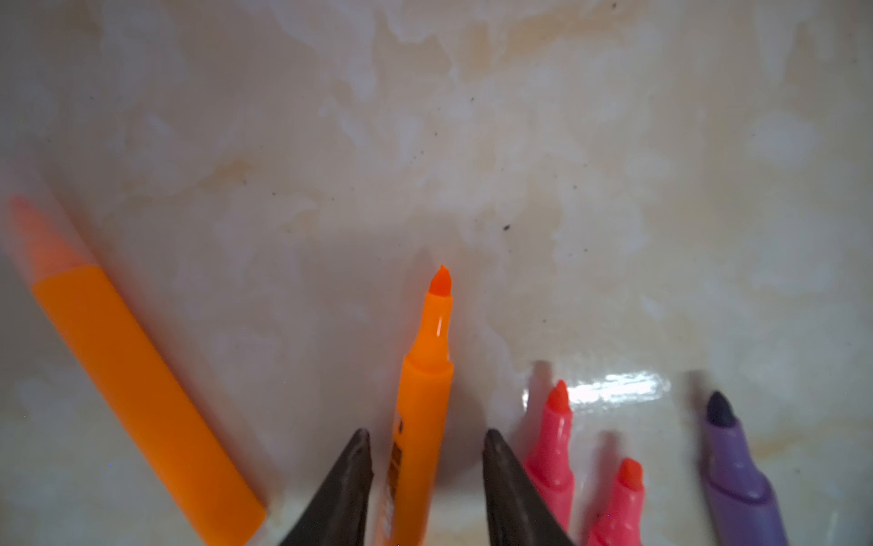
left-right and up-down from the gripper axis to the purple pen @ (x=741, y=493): Right by 9.0 cm, down by 0.3 cm
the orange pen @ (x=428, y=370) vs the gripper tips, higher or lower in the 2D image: Higher
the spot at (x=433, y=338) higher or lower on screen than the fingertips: Higher
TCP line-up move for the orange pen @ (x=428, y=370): Right by 0.2 cm, up by 2.8 cm
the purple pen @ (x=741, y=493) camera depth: 8.6 cm
